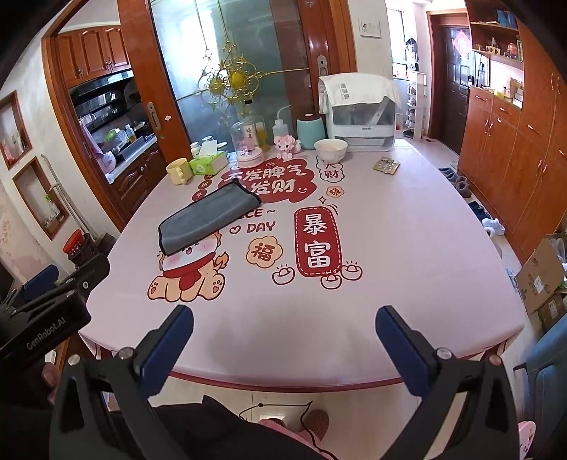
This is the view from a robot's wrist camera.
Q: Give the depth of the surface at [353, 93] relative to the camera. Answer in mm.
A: 559 mm.
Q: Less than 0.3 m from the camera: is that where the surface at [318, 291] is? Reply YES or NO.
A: NO.
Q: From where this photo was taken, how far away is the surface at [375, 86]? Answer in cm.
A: 53.7 cm.
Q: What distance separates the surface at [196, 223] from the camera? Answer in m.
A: 0.561 m.
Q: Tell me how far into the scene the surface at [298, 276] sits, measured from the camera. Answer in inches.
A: 16.4 in.
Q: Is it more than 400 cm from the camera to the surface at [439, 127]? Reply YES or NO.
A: NO.
